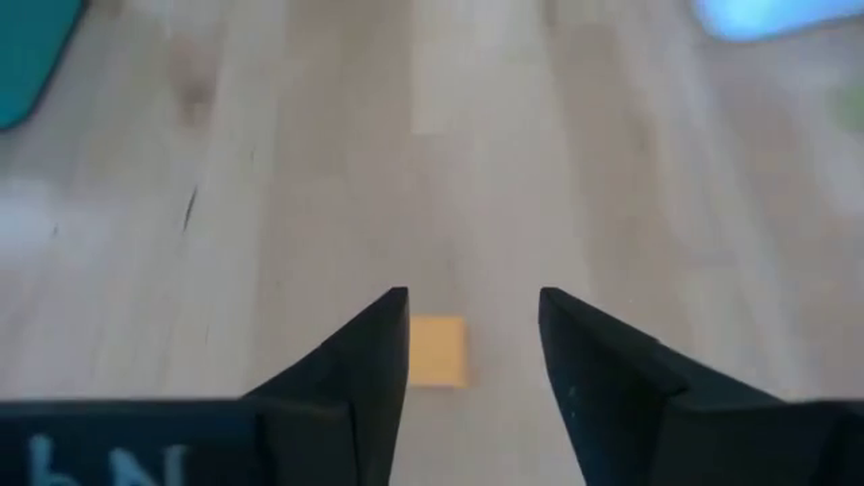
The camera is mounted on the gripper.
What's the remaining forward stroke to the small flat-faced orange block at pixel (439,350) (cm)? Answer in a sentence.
The gripper's remaining advance to be level with the small flat-faced orange block at pixel (439,350) is 9.4 centimetres.
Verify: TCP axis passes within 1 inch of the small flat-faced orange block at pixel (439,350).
No.
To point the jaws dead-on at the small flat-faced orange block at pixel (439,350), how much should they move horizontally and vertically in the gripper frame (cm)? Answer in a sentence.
The sideways and vertical offset from the gripper's axis to the small flat-faced orange block at pixel (439,350) is 0.6 centimetres to the left and 7.5 centimetres down.
